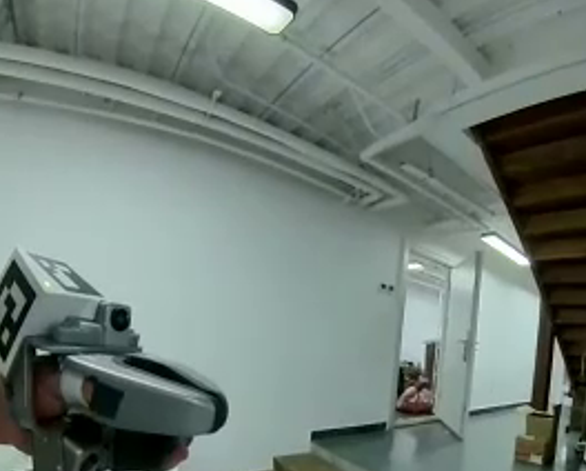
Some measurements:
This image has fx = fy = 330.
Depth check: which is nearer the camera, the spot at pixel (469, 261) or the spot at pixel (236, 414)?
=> The spot at pixel (236, 414)
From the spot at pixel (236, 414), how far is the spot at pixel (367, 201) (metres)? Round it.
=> About 2.2 m
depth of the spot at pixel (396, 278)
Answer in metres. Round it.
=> About 3.4 m
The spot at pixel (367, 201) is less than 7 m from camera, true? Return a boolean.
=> True
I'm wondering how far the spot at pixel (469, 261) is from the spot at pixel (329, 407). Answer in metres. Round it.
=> About 2.2 m
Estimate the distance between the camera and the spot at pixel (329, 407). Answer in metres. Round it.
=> About 2.7 m
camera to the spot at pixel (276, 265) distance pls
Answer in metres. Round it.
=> About 2.8 m
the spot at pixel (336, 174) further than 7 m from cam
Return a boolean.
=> False
